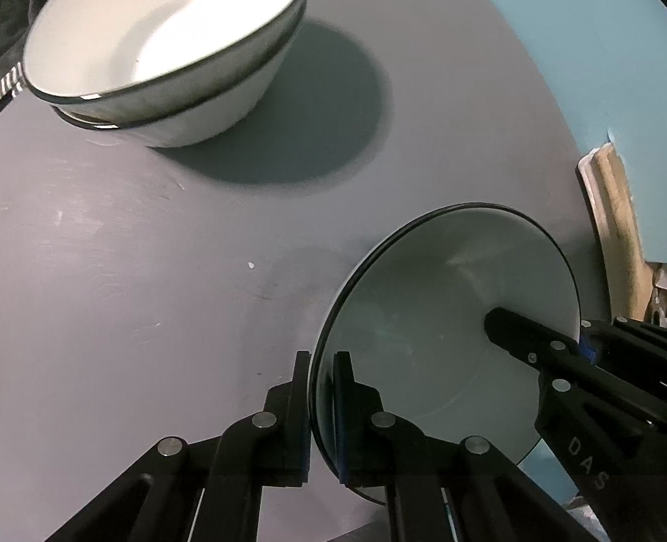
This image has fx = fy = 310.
Query: Checking: how far is the surface at (572, 225) from my camera right now?
Result: 0.177 m
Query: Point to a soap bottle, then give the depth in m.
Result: No soap bottle in view
Query: How far is the round grey table at pixel (121, 269) from where the picture was taken?
Result: 0.123 m
Query: Give the pixel coordinates of a white bowl.
Result: (447, 323)
